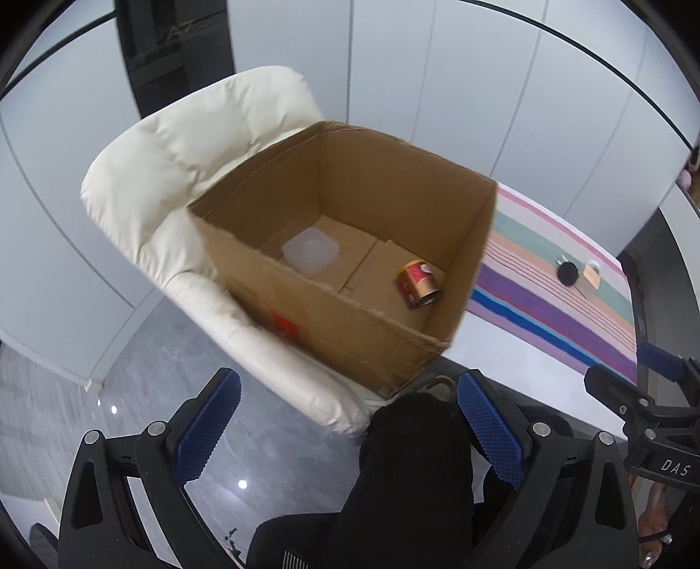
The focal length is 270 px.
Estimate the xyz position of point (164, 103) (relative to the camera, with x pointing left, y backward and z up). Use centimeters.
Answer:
(55.1, -50.6, 57.6)

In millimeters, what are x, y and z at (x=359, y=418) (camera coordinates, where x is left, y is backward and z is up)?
(-13, -284, -139)

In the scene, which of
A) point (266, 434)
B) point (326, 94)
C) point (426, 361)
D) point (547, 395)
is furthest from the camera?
point (326, 94)

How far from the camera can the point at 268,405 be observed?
73.2 centimetres

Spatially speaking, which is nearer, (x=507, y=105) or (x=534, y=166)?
(x=507, y=105)

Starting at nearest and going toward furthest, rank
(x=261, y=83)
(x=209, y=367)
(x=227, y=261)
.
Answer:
(x=227, y=261)
(x=261, y=83)
(x=209, y=367)

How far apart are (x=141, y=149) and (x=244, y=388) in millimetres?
699

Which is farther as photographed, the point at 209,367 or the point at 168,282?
the point at 209,367

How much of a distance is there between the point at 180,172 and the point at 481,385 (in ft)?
1.61

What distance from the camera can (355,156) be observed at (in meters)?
0.40

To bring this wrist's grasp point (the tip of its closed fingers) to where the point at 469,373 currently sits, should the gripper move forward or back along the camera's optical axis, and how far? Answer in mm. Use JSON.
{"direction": "back", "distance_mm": 25}

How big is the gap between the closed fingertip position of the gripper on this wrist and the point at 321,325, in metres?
0.14

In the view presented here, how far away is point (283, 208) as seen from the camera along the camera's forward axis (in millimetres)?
429

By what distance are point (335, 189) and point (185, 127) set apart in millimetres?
309

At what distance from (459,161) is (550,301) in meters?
1.10

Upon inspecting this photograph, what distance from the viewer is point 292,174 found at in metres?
0.40

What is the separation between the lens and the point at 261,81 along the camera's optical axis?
0.40m

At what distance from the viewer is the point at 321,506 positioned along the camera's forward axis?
588 mm

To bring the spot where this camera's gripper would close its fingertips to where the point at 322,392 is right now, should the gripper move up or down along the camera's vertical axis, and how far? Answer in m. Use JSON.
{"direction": "down", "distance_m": 0.065}

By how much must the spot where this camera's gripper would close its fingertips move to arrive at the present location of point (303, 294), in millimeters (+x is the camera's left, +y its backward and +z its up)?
(38, -99, 36)

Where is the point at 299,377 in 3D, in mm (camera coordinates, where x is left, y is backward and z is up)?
(50, -268, -85)

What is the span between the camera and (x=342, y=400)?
0.899 feet

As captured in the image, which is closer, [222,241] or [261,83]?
[222,241]

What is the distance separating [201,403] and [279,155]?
0.36 meters

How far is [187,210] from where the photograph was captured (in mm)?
243

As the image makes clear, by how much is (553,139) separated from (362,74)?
1.03 metres

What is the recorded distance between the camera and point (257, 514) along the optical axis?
55.5 centimetres
